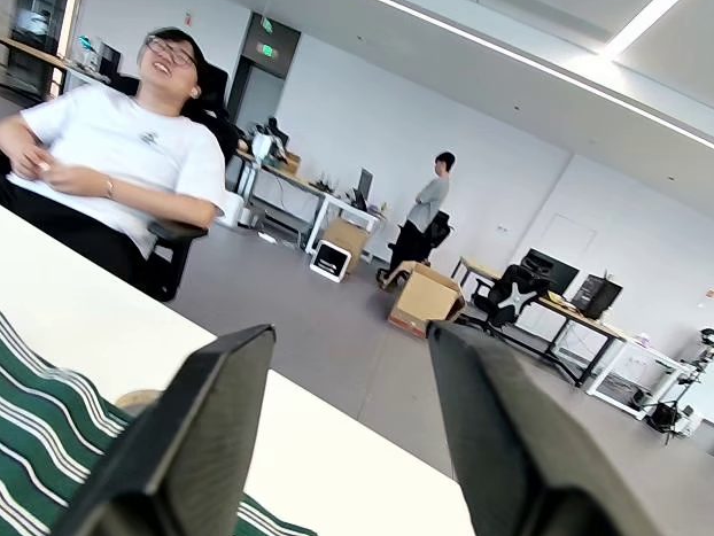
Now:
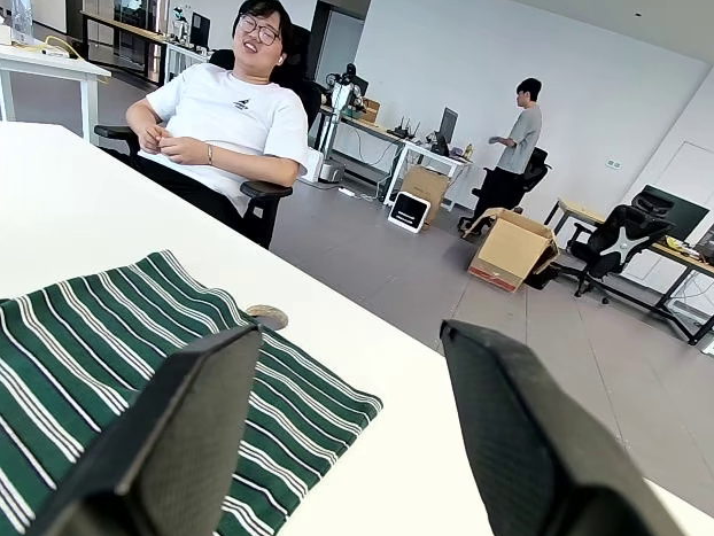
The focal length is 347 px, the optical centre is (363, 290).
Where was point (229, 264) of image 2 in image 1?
[100, 328]
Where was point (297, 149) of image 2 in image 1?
[214, 191]
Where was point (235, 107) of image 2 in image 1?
[141, 139]
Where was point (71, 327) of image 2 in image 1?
out of view
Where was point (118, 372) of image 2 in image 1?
out of view
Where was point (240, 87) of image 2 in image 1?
[146, 118]
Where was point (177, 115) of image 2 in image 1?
[65, 139]
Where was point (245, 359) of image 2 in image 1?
on the gripper
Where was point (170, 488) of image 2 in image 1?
on the gripper
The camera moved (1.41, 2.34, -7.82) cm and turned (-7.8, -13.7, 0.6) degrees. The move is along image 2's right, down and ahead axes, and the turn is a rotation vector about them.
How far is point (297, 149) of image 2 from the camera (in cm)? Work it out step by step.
In image 1: (214, 191)
Lens distortion: small
Without the rotation = (214, 191) rotated by (7.8, 13.7, -0.6) degrees = (299, 148)
Disparity in x = 299 - 297 = 2 px, too small to triangulate
Depth ~ 112.2 cm
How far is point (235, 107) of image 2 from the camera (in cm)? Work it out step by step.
In image 1: (141, 139)
Lens distortion: small
Without the rotation = (141, 139) rotated by (7.8, 13.7, -0.6) degrees = (232, 103)
Disparity in y = 103 - 107 = -4 px, too small to triangulate
Depth ~ 109.5 cm
